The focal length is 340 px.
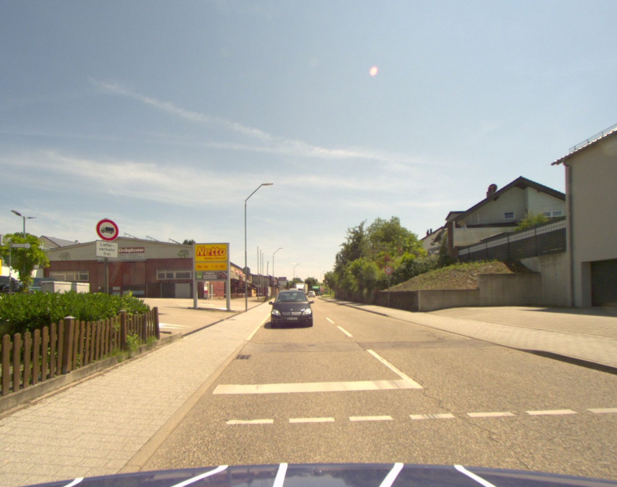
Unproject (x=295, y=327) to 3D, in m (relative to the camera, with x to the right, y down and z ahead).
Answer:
(-0.64, 3.82, 14.94)

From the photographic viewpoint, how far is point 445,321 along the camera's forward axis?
49.2 ft

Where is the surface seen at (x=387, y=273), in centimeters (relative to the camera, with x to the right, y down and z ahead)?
(566, 230, 2521)

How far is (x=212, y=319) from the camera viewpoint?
56.4 feet

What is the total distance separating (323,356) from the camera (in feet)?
27.4

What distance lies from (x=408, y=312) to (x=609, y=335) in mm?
11625

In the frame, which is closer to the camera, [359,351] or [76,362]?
[76,362]

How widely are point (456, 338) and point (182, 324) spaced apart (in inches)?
421

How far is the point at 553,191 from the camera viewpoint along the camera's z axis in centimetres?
3751

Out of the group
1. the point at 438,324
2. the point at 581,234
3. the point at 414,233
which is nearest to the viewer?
the point at 438,324

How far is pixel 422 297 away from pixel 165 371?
1596cm

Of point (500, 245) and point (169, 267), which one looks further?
point (169, 267)

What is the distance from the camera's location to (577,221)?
1763 centimetres

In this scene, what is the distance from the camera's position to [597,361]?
22.1 feet

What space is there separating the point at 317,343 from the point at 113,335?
242 inches

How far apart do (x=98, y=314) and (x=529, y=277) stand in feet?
69.7

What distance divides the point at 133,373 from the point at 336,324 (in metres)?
11.0

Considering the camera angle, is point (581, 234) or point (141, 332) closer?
point (141, 332)

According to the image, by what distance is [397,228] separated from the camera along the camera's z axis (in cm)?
5759

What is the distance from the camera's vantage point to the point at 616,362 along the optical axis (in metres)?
6.65

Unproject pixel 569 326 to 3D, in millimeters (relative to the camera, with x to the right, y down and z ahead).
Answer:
(7969, 2616, 10823)

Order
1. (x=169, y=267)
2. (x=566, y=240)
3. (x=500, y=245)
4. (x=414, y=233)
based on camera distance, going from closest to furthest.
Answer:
(x=566, y=240), (x=500, y=245), (x=169, y=267), (x=414, y=233)

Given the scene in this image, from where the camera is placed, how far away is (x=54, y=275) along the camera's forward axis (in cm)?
4275
